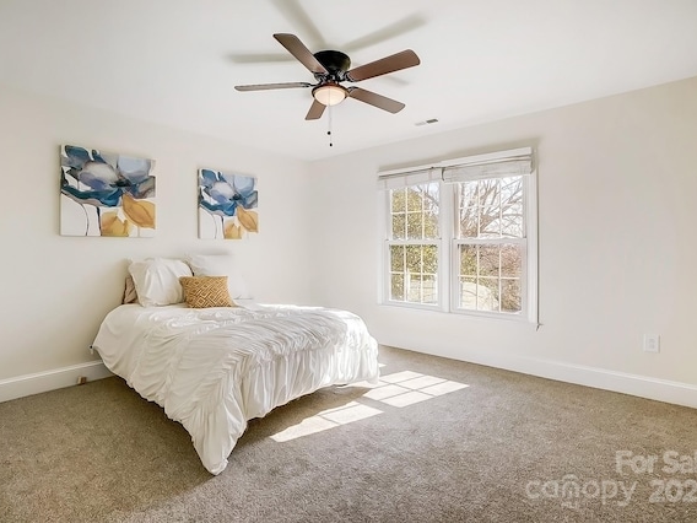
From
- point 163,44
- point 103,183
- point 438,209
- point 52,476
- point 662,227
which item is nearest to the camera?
point 52,476

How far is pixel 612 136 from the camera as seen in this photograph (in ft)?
9.87

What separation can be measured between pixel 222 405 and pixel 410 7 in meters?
2.33

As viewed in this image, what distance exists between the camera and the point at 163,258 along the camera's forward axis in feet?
12.2

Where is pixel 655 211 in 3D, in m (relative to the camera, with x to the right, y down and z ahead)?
(2.34, -0.38, 2.84)

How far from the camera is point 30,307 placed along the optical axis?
3035 mm

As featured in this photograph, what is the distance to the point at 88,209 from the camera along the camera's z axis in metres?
3.30

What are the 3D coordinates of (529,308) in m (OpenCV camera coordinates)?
(1.66, 0.43, 3.43)

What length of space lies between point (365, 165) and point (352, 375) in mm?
2735

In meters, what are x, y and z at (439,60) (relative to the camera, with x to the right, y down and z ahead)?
(0.61, -1.34, 2.51)

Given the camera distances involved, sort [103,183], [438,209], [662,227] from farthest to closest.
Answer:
[438,209], [103,183], [662,227]

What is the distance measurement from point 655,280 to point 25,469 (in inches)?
168

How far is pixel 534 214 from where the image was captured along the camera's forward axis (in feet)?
11.2

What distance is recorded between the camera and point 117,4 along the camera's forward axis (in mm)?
1939

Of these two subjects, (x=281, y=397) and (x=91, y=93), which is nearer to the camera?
(x=281, y=397)

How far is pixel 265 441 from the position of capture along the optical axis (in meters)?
2.27

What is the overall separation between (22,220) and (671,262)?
5.01 m

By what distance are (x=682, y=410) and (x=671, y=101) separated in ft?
7.39

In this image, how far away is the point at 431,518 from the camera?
1605 mm

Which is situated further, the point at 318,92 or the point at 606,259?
the point at 606,259

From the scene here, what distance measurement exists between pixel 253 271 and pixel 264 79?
7.95 feet

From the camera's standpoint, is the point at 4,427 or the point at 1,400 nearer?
the point at 4,427

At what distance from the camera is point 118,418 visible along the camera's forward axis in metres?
2.61
